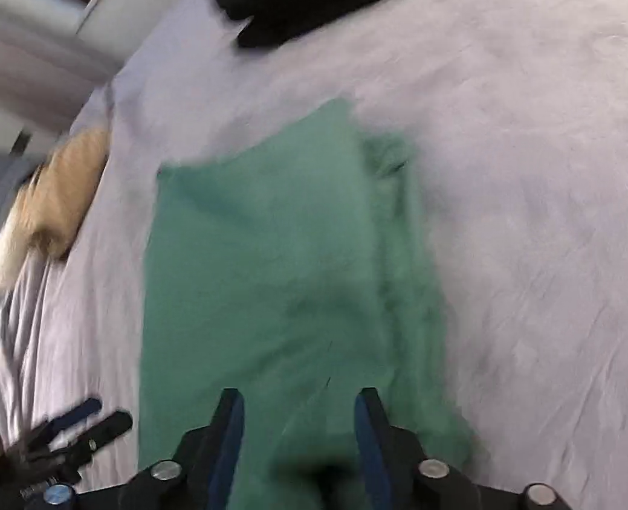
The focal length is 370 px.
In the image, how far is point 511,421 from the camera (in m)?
0.152

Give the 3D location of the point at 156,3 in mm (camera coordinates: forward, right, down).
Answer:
(1306, -694, -1182)

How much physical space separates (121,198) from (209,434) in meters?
0.555

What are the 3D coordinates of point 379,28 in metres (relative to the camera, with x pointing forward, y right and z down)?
(0.297, 0.062, -0.213)

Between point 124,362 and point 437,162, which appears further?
point 124,362

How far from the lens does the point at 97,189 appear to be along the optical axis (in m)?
0.698

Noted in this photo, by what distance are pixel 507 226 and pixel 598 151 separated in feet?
0.246

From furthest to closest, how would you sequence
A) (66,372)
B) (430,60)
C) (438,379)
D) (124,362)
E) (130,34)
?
(130,34) → (66,372) → (124,362) → (430,60) → (438,379)

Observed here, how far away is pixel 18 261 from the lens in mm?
861

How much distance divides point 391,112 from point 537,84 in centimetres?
11.2

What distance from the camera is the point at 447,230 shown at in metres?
0.209

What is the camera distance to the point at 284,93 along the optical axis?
0.350 metres

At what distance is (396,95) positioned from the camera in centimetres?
26.5

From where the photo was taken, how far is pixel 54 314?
67.2 cm

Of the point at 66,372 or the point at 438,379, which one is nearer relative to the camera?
the point at 438,379

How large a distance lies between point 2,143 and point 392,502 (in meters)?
2.307

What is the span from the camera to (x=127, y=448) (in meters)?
0.312

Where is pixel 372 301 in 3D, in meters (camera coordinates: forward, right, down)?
(0.186, 0.030, 0.023)

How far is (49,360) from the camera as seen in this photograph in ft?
2.077

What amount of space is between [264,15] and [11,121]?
2046 millimetres

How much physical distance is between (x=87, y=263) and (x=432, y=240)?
603mm

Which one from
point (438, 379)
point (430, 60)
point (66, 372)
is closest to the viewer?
point (438, 379)
